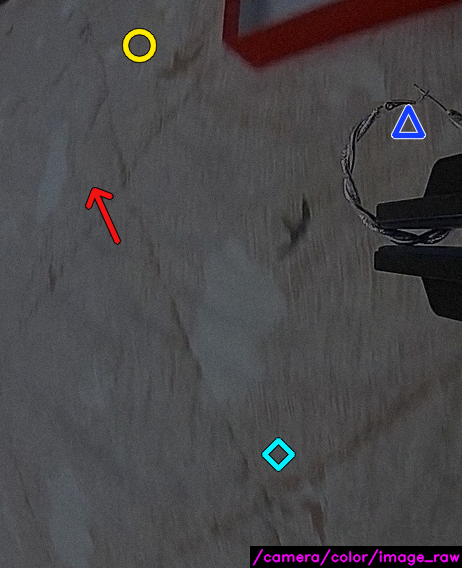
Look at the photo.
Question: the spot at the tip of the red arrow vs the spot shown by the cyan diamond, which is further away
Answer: the spot at the tip of the red arrow

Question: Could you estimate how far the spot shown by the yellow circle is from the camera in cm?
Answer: 44.8 cm

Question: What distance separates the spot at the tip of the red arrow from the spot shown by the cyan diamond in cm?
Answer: 30.3 cm

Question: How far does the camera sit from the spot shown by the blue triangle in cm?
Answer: 23.6 cm

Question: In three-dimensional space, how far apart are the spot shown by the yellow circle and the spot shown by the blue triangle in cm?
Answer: 33.0 cm

